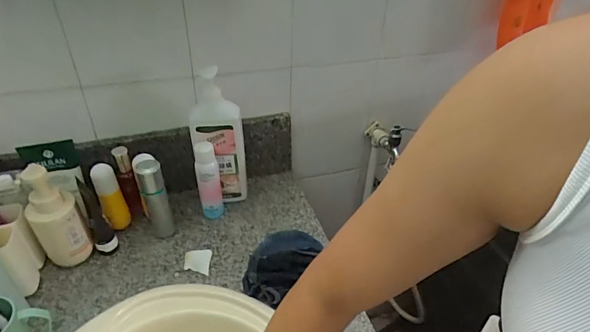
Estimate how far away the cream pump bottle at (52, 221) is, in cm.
68.6
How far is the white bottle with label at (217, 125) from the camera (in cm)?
80.7
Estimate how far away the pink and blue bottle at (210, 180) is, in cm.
79.3
